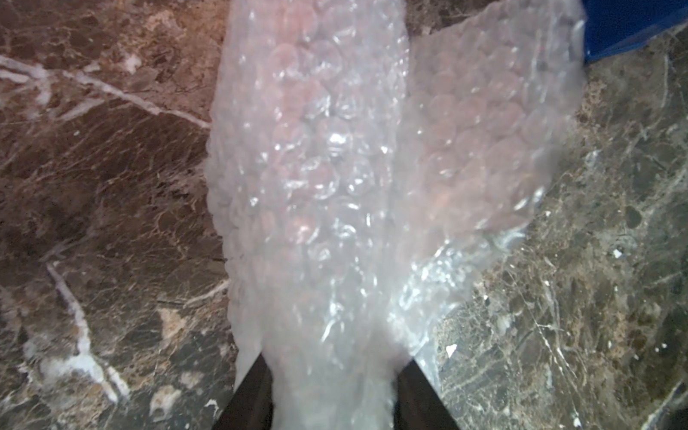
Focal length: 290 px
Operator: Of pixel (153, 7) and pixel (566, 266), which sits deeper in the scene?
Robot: pixel (566, 266)
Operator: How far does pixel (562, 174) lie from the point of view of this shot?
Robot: ~20.9 centimetres
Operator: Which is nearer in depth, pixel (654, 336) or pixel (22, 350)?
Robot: pixel (22, 350)
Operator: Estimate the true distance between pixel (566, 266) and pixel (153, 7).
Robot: ~29.5 centimetres
